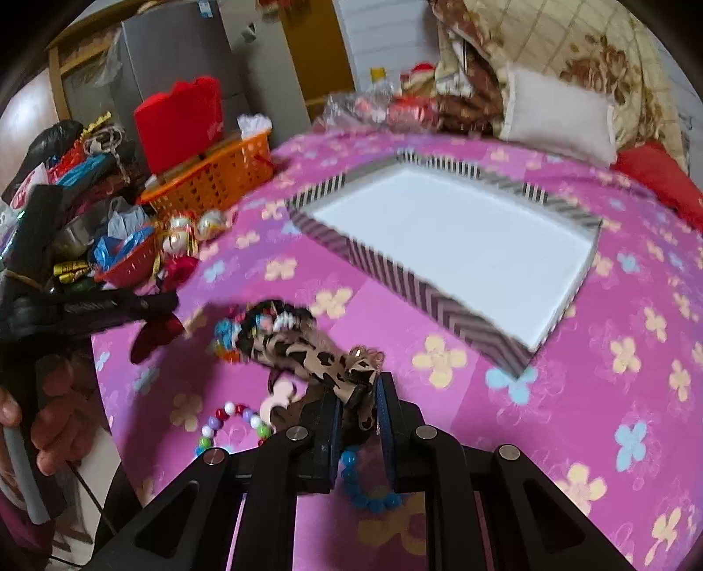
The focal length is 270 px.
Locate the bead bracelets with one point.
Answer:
(233,417)

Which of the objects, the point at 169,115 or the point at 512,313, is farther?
the point at 169,115

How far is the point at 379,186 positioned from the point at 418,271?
0.672ft

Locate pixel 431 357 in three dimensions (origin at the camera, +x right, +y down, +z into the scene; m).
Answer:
(0.054, 0.031, 0.181)

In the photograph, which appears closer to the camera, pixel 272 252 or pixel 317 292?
pixel 317 292

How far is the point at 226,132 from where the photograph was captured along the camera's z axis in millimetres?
490

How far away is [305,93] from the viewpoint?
1.070 metres

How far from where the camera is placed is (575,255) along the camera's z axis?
0.695 feet

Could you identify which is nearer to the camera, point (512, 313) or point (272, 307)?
point (512, 313)

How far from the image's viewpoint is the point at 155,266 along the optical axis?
348 mm

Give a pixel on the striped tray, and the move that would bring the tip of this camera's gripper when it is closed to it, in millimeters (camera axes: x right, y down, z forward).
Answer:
(413,281), offset (41, -58, 58)

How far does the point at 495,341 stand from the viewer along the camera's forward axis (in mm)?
149

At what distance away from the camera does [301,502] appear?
13.0 cm

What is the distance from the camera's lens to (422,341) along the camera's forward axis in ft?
0.628

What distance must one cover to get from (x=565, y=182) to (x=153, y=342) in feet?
1.930

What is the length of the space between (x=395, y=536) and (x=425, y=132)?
0.882 meters

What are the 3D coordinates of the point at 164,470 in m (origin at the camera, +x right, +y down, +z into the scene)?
(-0.152, 0.127, 0.150)

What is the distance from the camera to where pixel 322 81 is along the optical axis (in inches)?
38.35

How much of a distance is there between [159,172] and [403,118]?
71.8cm

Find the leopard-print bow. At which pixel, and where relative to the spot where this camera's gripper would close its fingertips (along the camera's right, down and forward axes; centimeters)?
(308, 356), offset (-2.9, -1.0, 3.2)
